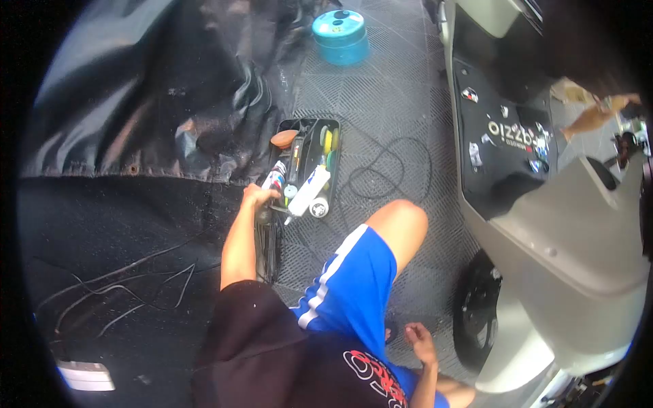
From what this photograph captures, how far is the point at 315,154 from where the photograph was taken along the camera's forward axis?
762 millimetres

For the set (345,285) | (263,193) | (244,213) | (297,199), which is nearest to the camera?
(345,285)

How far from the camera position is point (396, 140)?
0.778 m

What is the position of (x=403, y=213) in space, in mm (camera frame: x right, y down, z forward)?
(140, 8, 428)

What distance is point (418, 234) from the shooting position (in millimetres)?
421

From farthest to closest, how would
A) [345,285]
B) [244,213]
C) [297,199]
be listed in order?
[297,199]
[244,213]
[345,285]

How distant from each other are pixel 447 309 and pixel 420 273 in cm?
22.1

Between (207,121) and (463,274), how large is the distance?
39.59 inches

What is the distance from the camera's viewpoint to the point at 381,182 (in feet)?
2.580

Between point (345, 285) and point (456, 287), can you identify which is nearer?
point (345, 285)

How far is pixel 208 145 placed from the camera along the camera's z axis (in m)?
0.447

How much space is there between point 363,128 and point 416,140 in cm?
22.1

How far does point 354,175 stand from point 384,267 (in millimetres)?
477

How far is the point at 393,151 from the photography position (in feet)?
2.554

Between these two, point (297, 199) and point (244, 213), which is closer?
point (244, 213)

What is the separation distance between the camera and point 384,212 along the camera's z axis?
0.440 m

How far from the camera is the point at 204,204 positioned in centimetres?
50.5

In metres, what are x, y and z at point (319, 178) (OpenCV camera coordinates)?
(-0.061, -0.102, 0.677)

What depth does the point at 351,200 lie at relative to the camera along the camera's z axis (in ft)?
2.637

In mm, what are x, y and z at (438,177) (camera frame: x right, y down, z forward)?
(395, -128, 748)

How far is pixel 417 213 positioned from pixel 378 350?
0.328m

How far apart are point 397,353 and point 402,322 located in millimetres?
174

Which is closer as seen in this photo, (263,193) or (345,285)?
(345,285)
